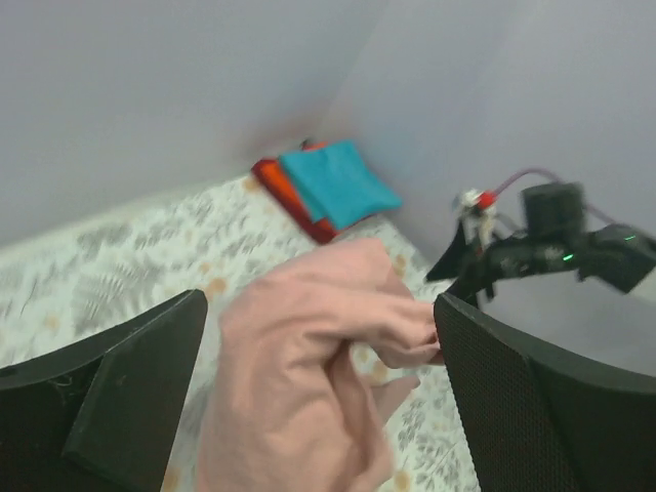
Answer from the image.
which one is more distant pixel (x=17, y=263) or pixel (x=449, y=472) pixel (x=449, y=472)
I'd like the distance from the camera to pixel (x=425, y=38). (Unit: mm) 778 millimetres
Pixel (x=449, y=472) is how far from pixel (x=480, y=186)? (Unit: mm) 542 millimetres
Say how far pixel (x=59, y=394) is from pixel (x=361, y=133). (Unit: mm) 943 millimetres
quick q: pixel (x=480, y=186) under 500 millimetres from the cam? no
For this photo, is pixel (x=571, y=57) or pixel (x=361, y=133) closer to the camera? pixel (x=571, y=57)
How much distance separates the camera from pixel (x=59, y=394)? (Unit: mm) 68 millimetres
